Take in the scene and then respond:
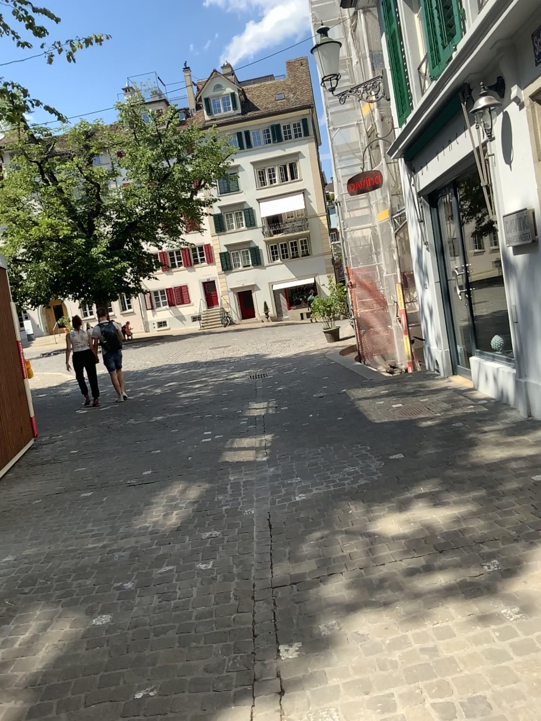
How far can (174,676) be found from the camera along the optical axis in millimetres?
2424

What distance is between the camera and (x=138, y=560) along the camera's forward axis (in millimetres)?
3600

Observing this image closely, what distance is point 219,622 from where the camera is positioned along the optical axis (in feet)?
9.10

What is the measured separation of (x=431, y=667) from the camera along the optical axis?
2.17 metres

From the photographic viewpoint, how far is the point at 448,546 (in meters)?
3.07

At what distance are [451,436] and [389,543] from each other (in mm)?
1971

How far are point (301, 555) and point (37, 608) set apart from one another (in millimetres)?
1430

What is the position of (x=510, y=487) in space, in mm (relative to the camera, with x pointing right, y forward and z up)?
(1445, 3652, -781)

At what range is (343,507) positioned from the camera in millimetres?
3930

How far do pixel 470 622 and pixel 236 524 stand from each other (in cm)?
190

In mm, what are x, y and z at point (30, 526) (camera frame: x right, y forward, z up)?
(-1759, 4406, -1231)

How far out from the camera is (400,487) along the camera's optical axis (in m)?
4.08

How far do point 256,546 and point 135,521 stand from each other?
1.11 metres

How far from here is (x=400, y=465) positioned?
179 inches

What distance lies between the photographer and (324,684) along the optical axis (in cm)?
220

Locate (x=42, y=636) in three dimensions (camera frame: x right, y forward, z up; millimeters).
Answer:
(-1093, 2873, -1327)
